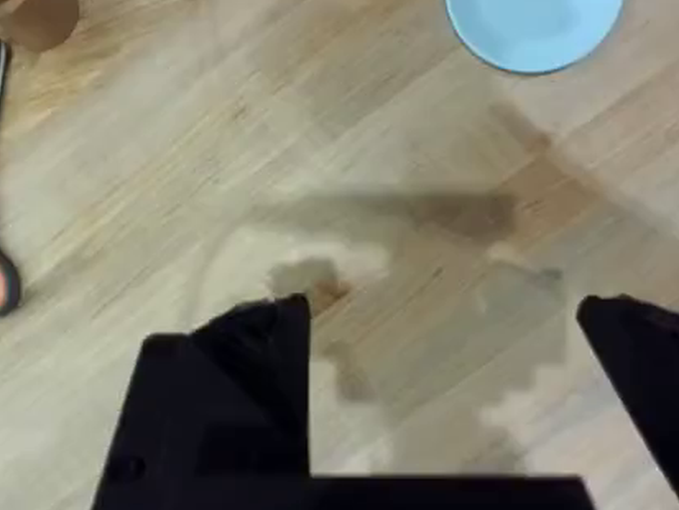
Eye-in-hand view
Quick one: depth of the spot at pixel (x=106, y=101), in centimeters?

42.0

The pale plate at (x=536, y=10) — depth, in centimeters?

40.7

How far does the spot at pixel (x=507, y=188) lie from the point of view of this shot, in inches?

16.1

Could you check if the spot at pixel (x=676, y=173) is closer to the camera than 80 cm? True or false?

true

